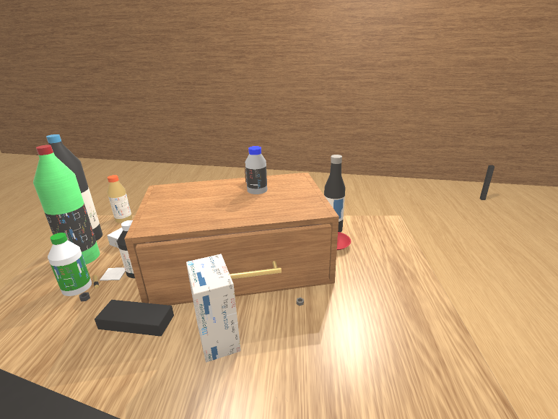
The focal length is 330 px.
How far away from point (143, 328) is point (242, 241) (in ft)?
0.843

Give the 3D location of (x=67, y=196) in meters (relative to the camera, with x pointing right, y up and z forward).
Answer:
(-0.511, 0.030, 0.810)

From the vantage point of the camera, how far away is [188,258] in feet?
2.246

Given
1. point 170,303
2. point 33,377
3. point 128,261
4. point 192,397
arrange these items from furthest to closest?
point 128,261 → point 170,303 → point 33,377 → point 192,397

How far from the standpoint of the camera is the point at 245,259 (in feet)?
2.328

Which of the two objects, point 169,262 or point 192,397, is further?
point 169,262

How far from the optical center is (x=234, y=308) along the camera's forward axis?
0.579 metres

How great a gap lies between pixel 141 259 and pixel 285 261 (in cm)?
29.4

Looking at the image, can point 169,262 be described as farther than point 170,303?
No

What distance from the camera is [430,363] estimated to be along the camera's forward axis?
1.951 ft

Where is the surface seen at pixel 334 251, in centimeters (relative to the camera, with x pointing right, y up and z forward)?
(12.5, -9.4, 75.3)

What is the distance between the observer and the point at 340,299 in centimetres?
74.6

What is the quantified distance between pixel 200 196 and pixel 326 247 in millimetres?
335

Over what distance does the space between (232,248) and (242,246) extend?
2.3 cm

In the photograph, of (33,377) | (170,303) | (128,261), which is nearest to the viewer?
(33,377)

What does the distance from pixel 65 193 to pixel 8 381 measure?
40.7 centimetres

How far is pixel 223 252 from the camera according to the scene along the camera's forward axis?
0.693m

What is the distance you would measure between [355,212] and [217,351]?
93.69 inches

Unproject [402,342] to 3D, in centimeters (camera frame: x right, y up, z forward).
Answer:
(23.6, -25.4, 63.7)

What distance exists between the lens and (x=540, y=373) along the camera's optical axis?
145.4 centimetres

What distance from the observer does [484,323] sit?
1.718 meters

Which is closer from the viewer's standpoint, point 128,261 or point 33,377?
point 33,377

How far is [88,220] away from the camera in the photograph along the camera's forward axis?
34.66 inches
